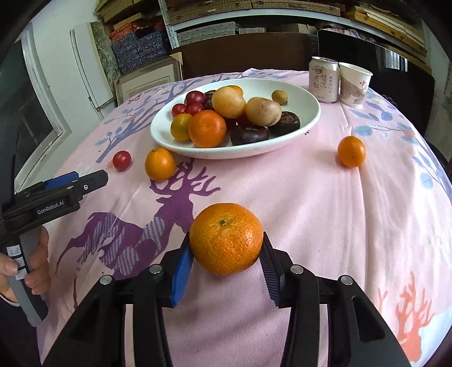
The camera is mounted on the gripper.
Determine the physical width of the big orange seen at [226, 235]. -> 44 millimetres.
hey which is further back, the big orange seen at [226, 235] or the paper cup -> The paper cup.
